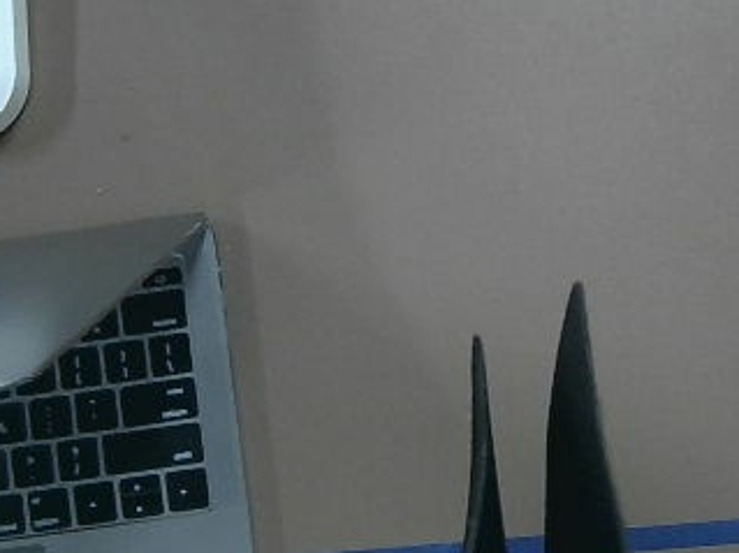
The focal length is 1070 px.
Prompt: Quick one: depth of the surface at 114,84? No need to be exact.
Response: 461 millimeters

Prompt: Measure how far the surface at 3,241 and the surface at 348,281 are from each other. No need to be exact.
Response: 147 millimeters

Prompt: Is the surface at 392,484 at less than 800 millimeters from the camera?
Response: yep

Prompt: Out of the surface at 594,491 and the surface at 348,281, which is closer in?
Response: the surface at 594,491

Prompt: depth of the surface at 619,63
No need to be exact.
Response: 440 millimeters

Prompt: Let me know the depth of the surface at 527,369. No need to be exact.
Response: 441 millimeters

